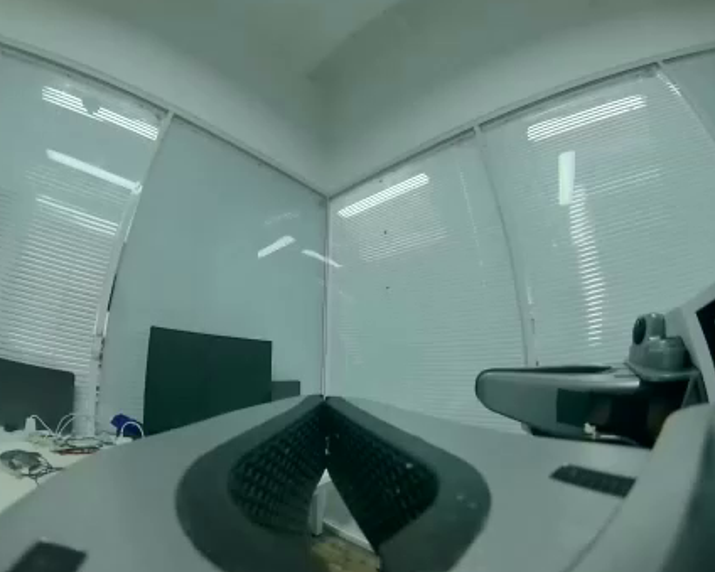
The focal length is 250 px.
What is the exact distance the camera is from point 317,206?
185.7 centimetres

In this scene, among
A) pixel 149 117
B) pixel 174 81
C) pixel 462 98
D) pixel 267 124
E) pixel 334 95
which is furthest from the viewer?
pixel 334 95

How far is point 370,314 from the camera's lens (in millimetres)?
1521

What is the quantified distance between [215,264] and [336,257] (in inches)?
33.51

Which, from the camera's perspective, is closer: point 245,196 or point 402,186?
point 245,196

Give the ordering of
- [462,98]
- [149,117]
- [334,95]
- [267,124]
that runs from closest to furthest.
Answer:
[149,117], [462,98], [267,124], [334,95]

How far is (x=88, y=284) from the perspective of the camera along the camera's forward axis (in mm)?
684

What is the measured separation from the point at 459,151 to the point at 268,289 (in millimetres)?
1384

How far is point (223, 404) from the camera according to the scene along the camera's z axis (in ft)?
3.026

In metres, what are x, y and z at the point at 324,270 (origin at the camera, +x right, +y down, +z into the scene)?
(-0.233, -0.108, 1.797)

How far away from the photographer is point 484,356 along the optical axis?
3.637 ft

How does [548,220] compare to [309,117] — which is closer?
[548,220]

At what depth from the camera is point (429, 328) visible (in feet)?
4.238

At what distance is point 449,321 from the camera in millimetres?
1237

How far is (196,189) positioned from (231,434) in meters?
1.423

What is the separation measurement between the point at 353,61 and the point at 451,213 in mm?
2111

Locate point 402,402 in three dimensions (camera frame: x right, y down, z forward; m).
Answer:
(0.242, 0.611, 1.288)

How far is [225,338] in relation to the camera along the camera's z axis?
991mm

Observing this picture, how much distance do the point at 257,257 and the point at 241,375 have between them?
0.664 metres

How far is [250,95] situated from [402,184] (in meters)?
1.273

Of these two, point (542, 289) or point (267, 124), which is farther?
point (267, 124)

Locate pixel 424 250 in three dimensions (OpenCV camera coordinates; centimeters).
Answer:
(36.9, -19.3, 138.9)

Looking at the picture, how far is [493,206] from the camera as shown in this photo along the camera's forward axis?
3.944 ft
